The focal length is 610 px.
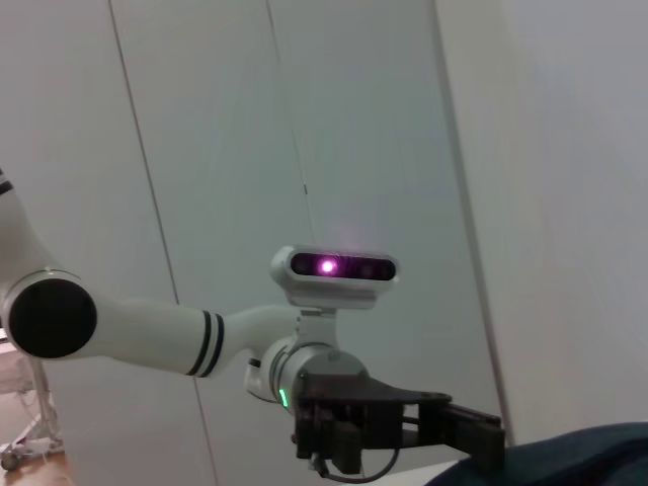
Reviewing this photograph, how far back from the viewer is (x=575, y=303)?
95.7 centimetres

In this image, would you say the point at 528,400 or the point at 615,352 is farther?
the point at 528,400

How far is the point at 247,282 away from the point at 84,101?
55.6 centimetres

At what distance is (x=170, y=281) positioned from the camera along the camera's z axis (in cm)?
144.9

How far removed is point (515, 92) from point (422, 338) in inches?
26.33

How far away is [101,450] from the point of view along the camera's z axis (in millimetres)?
1504

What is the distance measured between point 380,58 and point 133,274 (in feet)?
2.485

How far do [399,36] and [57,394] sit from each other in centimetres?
115.9

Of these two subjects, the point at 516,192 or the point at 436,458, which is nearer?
the point at 516,192

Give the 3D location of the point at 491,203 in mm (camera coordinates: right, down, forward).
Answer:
(316, -83, 1210)

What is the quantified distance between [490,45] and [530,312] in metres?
0.486

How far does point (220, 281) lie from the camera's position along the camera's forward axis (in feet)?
4.767

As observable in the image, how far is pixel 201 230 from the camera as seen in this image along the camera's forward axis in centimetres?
144.2

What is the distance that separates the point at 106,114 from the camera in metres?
1.417

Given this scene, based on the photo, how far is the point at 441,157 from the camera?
4.607 feet

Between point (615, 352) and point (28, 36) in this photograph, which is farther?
point (28, 36)

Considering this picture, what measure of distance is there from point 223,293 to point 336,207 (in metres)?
0.338

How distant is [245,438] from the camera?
4.900 ft

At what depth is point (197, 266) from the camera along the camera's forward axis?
1.449 metres

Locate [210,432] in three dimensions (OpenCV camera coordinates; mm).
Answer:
(-293, 455, 1493)

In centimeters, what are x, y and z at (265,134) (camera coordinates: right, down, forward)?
(-15.1, -25.6, 141.6)
